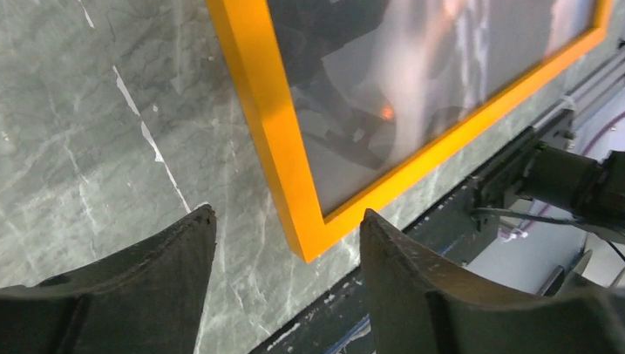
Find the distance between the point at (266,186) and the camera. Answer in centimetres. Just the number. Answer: 23
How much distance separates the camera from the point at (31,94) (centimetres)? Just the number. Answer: 14
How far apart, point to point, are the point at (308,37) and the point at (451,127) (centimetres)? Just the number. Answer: 17
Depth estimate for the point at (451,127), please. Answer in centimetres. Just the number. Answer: 32
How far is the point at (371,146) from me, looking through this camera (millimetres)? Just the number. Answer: 268
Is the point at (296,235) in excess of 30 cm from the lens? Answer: No
